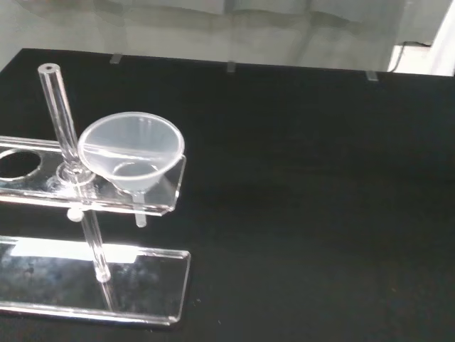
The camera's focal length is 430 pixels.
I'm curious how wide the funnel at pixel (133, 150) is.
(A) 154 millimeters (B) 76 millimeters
B
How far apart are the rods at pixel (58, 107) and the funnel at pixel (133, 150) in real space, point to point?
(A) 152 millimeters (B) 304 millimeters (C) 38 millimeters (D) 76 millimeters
D
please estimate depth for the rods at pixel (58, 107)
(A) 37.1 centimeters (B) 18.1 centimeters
A
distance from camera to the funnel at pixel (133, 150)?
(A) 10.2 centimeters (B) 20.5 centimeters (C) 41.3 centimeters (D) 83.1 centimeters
C
